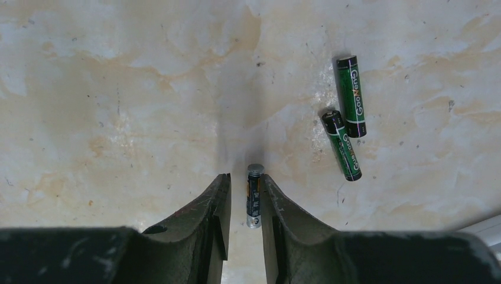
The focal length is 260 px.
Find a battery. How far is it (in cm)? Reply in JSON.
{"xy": [331, 118], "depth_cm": 13.9}
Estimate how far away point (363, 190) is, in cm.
16.2
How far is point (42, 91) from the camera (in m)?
0.145
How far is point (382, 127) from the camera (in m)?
0.146
